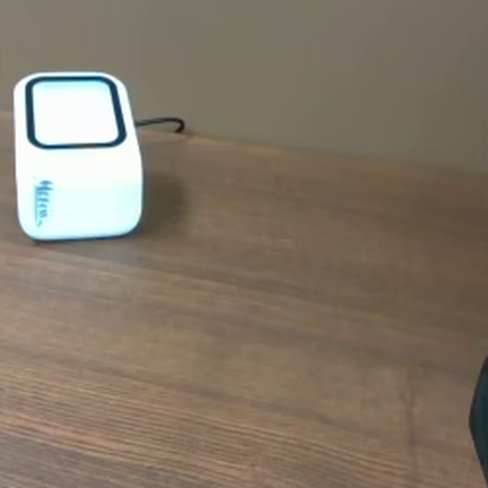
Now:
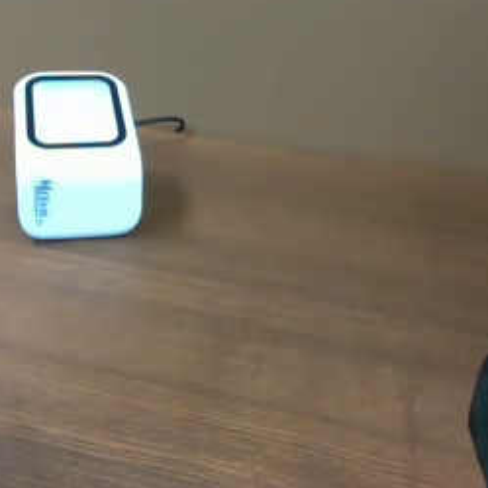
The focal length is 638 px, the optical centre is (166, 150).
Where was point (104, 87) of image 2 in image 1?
[104, 87]
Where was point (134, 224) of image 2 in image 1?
[134, 225]
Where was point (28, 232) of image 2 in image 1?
[28, 233]
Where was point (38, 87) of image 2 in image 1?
[37, 87]
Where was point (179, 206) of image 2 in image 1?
[179, 207]
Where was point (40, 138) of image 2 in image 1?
[39, 138]
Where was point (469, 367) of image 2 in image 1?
[470, 368]
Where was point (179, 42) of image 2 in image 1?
[178, 42]
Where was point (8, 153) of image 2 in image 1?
[8, 154]
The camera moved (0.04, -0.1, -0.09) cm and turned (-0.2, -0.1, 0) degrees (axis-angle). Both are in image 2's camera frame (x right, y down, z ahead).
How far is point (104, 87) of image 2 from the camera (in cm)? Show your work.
Match in image 1: (104, 87)
Lens distortion: small
Without the rotation = (104, 87) rotated by (0.2, 0.1, 0) degrees = (105, 85)
Parallax in y = 85 - 87 = -2 px, too small to triangulate
Depth ≈ 50.4 cm
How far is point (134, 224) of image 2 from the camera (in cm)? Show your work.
Match in image 1: (134, 225)
Lens distortion: small
Without the rotation = (134, 225) rotated by (0.2, 0.1, 0) degrees = (135, 223)
Parallax in x = 135 - 134 = 1 px, too small to triangulate
Depth ≈ 46.5 cm
